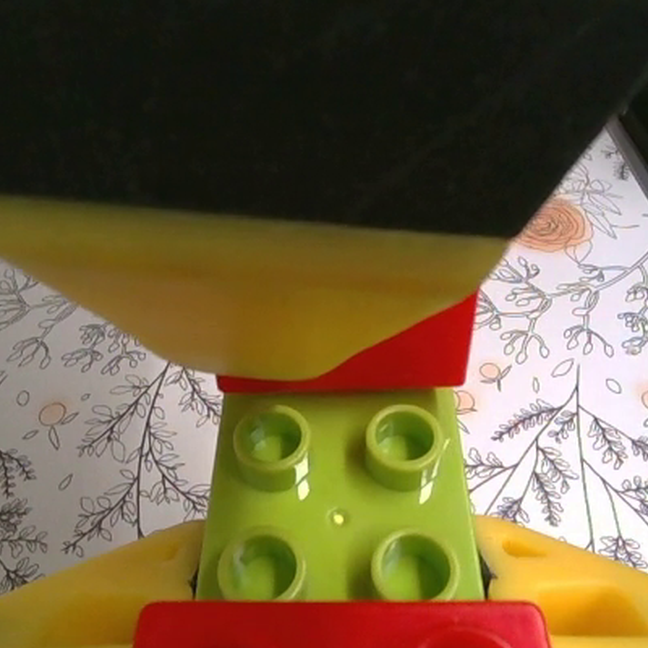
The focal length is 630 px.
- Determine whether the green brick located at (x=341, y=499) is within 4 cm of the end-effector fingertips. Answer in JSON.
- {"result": true}
